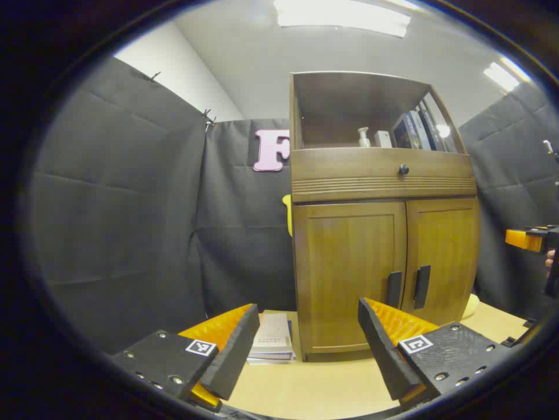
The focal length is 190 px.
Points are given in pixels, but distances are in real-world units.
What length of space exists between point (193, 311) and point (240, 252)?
0.519 meters

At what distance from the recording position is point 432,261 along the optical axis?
407 millimetres

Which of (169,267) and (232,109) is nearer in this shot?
(169,267)

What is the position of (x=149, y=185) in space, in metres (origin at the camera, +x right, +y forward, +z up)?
(-0.672, 0.768, 0.140)

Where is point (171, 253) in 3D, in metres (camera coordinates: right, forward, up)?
(-0.576, 0.833, -0.251)

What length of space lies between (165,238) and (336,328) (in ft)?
2.919

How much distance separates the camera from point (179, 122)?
98.1 centimetres

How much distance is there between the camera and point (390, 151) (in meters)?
0.489

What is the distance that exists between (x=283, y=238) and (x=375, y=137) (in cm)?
82.5

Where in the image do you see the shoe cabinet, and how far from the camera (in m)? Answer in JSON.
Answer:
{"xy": [385, 244], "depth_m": 0.465}

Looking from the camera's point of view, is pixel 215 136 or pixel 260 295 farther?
pixel 215 136

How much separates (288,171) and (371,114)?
680 mm

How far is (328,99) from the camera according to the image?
0.795m

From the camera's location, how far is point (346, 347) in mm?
449

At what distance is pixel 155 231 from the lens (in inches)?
30.22

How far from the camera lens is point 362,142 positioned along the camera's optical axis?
0.737 meters

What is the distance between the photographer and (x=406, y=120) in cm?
61.1

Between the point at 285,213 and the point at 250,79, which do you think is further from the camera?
the point at 250,79
